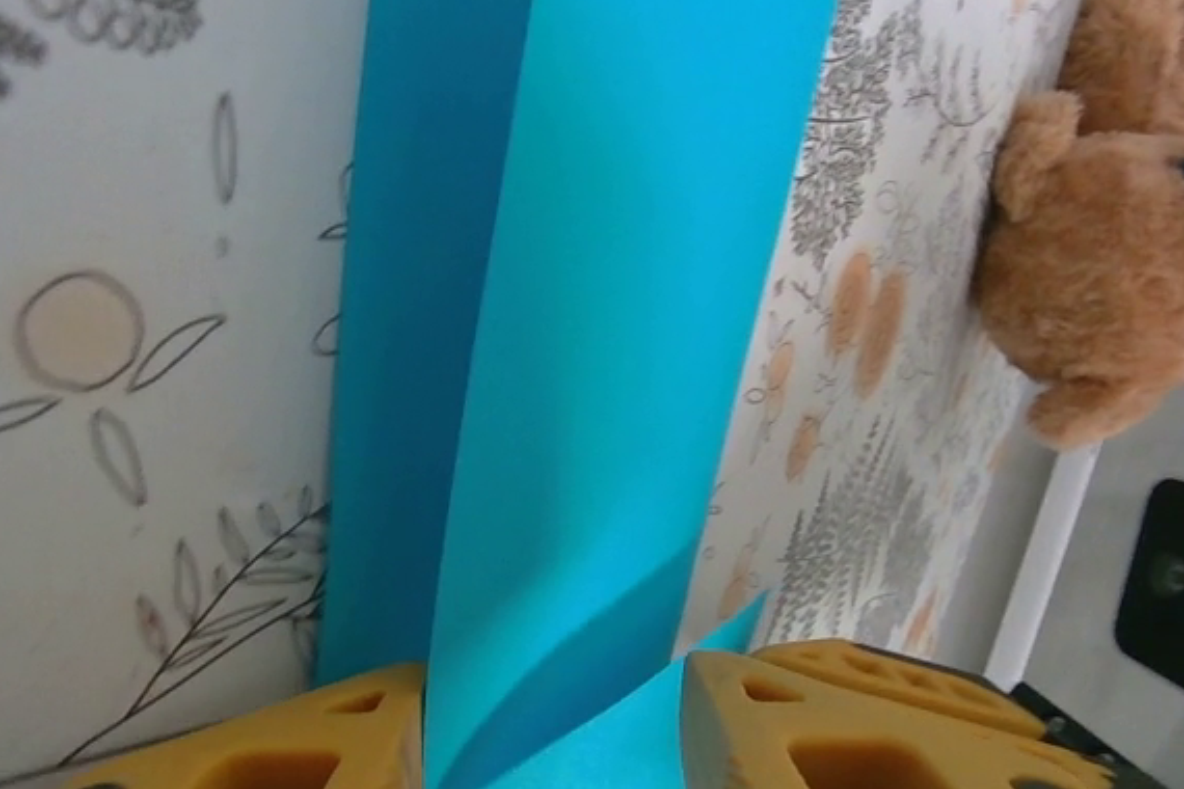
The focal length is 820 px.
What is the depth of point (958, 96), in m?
0.244
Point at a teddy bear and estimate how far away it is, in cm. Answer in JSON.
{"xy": [1097, 275], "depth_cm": 29.1}
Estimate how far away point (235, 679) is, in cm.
8.4
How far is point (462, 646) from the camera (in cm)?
9.7
